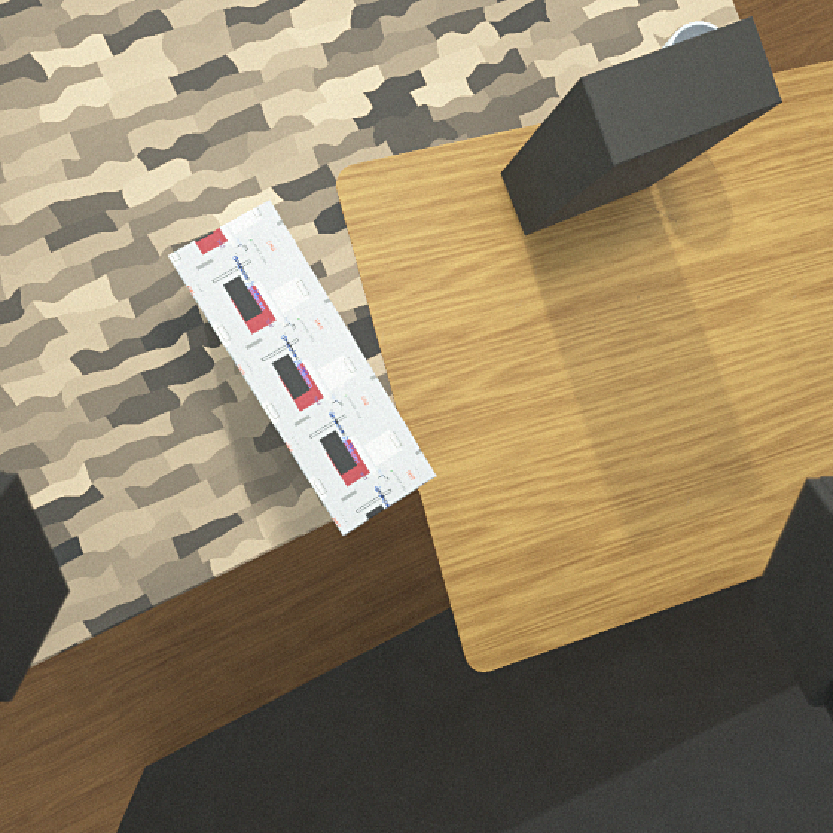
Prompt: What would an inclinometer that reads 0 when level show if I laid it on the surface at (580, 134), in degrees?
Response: 90 deg

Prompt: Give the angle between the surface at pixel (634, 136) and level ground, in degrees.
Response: 0 deg

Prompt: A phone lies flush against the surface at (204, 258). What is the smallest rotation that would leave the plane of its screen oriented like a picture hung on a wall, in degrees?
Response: 90 deg

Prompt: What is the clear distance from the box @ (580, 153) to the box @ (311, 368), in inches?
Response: 6.4 inches

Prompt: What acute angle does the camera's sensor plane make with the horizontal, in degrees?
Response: 10 deg

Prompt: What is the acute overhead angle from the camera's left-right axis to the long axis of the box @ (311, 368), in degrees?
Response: 59 deg

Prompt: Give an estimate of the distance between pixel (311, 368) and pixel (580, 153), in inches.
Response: 7.8 inches

